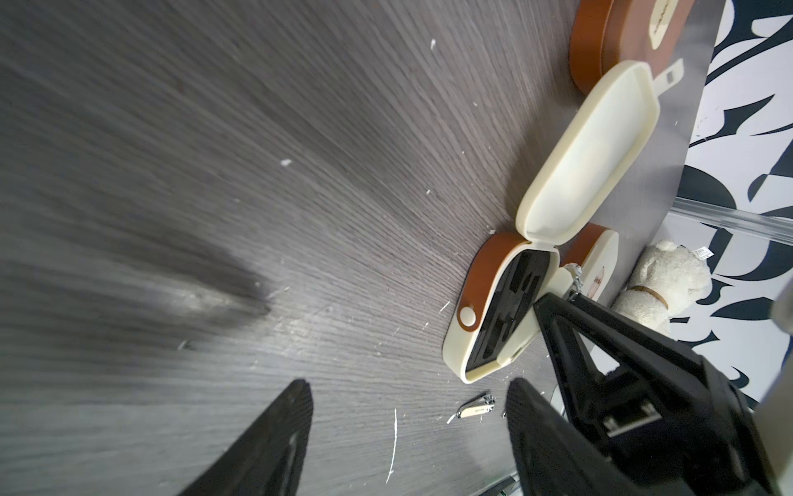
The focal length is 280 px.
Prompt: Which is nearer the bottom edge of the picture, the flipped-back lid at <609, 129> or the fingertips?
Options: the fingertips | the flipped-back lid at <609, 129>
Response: the fingertips

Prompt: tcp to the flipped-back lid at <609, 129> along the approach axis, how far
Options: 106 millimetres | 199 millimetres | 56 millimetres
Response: 106 millimetres

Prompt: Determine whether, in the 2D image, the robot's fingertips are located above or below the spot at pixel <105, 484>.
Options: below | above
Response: above

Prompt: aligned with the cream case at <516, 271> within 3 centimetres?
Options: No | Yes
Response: No

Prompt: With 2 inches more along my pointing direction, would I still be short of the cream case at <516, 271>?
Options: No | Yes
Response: Yes

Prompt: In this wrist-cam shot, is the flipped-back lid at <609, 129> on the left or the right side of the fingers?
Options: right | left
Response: right

